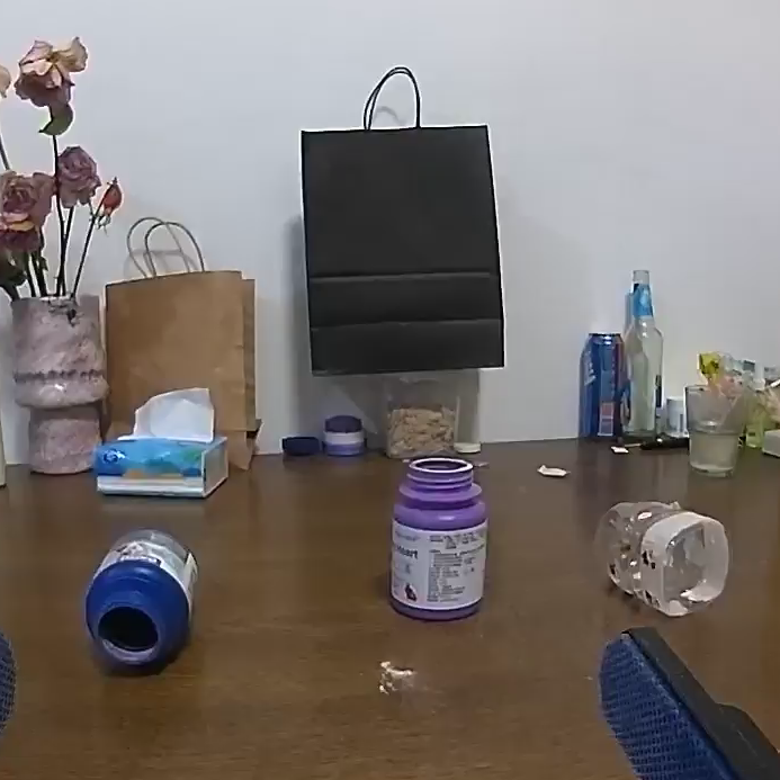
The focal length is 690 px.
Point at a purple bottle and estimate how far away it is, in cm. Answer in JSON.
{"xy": [437, 521], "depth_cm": 42.3}
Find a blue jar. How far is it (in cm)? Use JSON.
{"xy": [137, 598], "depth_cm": 36.4}
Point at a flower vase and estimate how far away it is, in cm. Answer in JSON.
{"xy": [56, 333], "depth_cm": 84.4}
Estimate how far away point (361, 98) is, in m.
0.94
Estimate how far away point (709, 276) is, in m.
1.01
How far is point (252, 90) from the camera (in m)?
0.92
